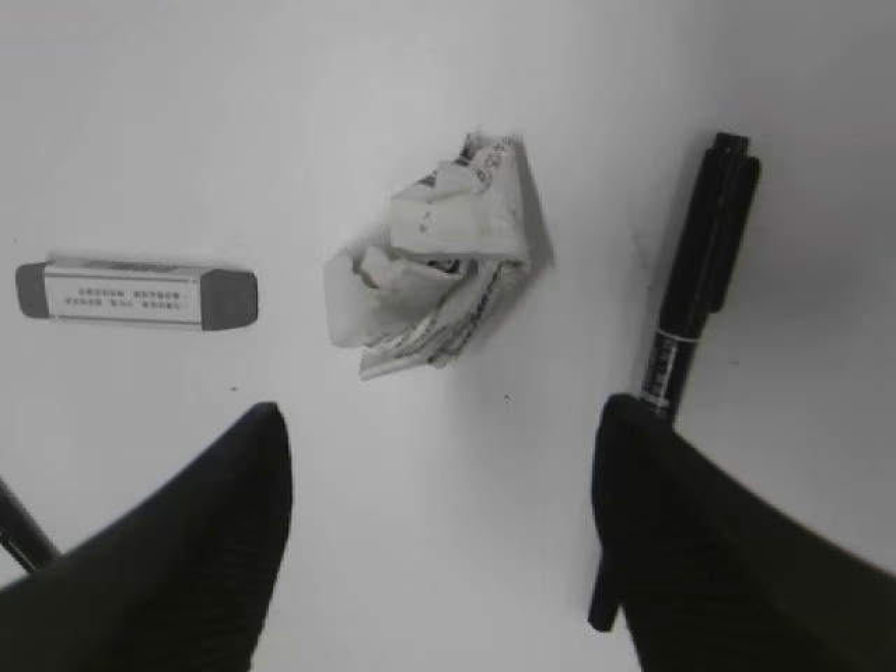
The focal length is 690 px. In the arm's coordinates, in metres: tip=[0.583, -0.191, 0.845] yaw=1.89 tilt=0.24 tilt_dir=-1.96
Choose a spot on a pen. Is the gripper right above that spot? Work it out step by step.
Pen: pixel (730, 174)
Spot straight below the gripper: (486, 335)
Offset right in the picture ~ 0.057 m
Offset up in the picture ~ 0.044 m
Picture right, in the arm's axes = (cos(yaw), sin(yaw)) = (cos(1.89), sin(1.89)) = (-0.314, 0.949)
Picture up, in the arm's axes = (-sin(yaw), cos(yaw)) = (-0.949, -0.314)
Move = offset right * picture right + offset up * picture up = 0.057 * (-0.314, 0.949) + 0.044 * (-0.949, -0.314) = (-0.060, 0.040) m
Target = tip + move = (0.583, -0.191) + (-0.060, 0.040) = (0.523, -0.151) m
Distance to move = sqrt((-0.060)**2 + 0.040**2) = 0.072 m
Lined up (within 0.02 m)? 0.072 >= 0.02, so no
